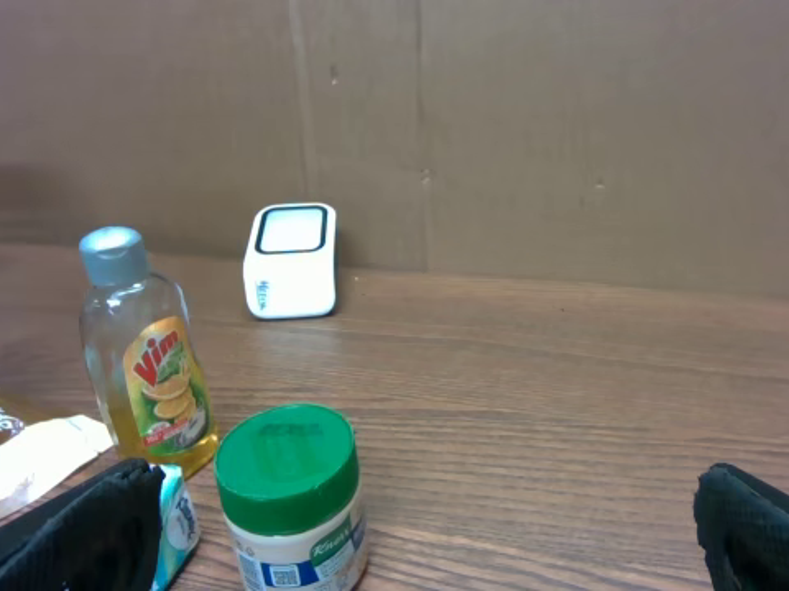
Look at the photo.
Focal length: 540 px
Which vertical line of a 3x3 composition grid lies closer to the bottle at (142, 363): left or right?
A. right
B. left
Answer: B. left
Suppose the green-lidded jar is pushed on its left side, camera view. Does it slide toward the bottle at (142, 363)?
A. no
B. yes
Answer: A. no
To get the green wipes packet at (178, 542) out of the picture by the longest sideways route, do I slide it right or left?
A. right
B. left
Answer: A. right
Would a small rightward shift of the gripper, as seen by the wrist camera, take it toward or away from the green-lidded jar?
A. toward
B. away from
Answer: B. away from
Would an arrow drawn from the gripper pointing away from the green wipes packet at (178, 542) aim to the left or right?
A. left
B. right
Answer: B. right
